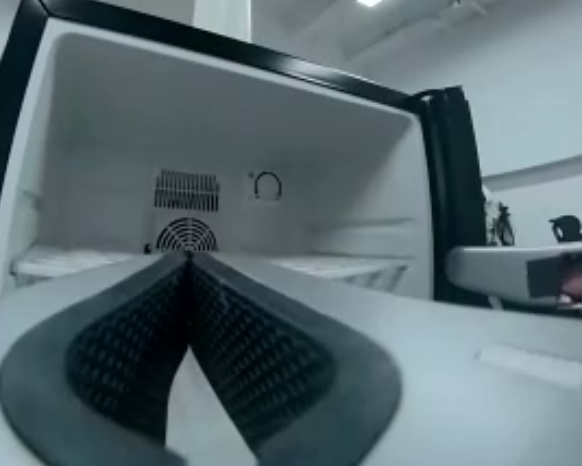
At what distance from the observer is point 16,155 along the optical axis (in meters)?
0.13

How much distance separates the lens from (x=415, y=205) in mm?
365

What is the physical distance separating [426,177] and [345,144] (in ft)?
0.33

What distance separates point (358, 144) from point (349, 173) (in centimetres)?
4.1

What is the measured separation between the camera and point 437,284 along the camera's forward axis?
362 mm

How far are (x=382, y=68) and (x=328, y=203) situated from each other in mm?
3697

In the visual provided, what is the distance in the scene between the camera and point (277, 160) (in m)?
0.46

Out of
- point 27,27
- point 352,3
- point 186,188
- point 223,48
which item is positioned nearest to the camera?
point 27,27

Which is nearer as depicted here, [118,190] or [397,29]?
[118,190]

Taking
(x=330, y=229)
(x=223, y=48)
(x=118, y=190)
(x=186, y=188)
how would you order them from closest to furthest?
1. (x=223, y=48)
2. (x=118, y=190)
3. (x=186, y=188)
4. (x=330, y=229)

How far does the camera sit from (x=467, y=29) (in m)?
2.75

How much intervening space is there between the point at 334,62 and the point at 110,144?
12.118ft

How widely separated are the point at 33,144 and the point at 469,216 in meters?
0.39

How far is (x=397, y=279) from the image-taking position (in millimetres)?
382

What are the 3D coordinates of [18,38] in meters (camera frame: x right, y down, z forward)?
(-0.154, -0.101, 0.121)

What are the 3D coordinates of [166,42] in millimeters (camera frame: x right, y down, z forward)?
(-80, -124, 182)

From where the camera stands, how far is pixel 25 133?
0.441 ft

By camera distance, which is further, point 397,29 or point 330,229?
point 397,29

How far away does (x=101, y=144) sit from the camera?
0.33 meters

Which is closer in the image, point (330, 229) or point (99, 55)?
point (99, 55)

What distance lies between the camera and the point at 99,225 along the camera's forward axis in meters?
0.34

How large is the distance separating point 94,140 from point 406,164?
34.9 cm

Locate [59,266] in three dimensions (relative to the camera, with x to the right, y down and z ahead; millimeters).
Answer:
(-134, 31, 175)
